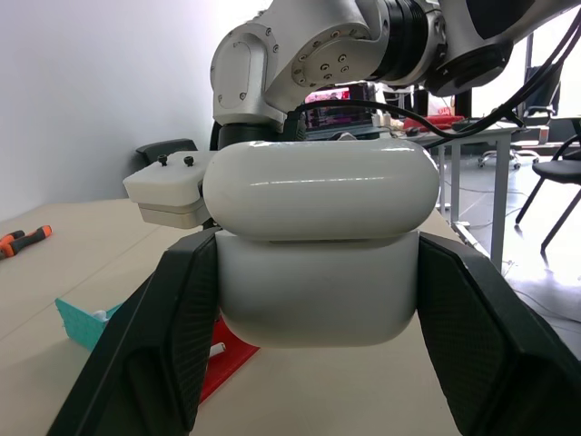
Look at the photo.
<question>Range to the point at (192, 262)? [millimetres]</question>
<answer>75 millimetres</answer>
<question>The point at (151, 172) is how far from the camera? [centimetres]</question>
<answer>21.8 centimetres</answer>
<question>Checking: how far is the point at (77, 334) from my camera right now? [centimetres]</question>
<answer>27.6 centimetres</answer>
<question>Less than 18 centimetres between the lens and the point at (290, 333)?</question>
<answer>yes</answer>
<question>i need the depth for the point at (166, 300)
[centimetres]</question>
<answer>6.5 centimetres</answer>
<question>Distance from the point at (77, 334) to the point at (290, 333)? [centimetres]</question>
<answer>25.8 centimetres</answer>
